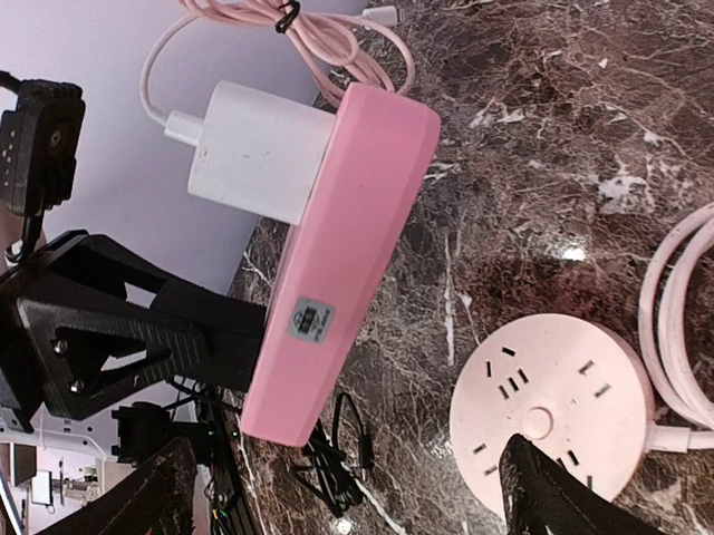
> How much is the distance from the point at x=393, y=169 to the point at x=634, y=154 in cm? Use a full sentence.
As the crow flies, the point at x=393, y=169 to the point at x=634, y=154 is 14.6cm.
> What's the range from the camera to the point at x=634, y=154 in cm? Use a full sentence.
The depth of the point at x=634, y=154 is 15.4cm.
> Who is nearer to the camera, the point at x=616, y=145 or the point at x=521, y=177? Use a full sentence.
Between the point at x=616, y=145 and the point at x=521, y=177, the one that comes first in depth is the point at x=616, y=145.
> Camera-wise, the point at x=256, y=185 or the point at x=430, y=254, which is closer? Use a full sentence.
Of the point at x=256, y=185 and the point at x=430, y=254, the camera is closer to the point at x=256, y=185.
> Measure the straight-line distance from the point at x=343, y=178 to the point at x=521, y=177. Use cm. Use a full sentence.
The point at x=343, y=178 and the point at x=521, y=177 are 15.0cm apart.
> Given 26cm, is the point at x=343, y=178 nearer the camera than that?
Yes
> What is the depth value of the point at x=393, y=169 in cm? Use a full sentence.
The distance from the camera to the point at x=393, y=169 is 11.0cm.
